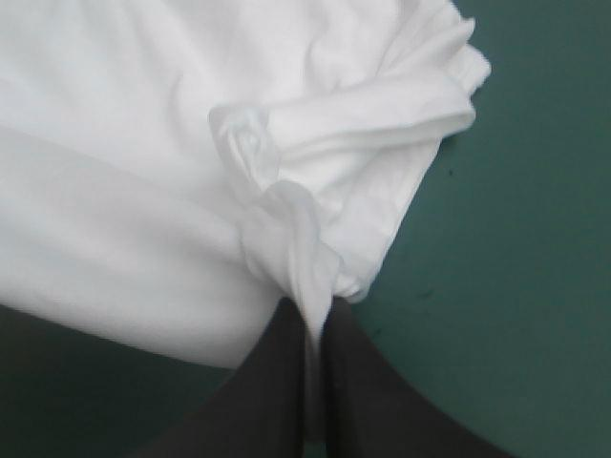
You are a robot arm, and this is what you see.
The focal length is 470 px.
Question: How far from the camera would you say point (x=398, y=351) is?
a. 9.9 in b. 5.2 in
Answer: a.

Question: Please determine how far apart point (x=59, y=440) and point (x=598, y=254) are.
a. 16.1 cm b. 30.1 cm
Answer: b.

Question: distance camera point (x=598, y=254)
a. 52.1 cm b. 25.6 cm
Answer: b.

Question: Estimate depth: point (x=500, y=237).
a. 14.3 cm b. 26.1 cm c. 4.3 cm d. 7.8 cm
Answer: b.

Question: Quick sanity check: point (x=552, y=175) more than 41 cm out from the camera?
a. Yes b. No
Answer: b.

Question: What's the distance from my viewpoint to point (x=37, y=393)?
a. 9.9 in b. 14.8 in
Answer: a.

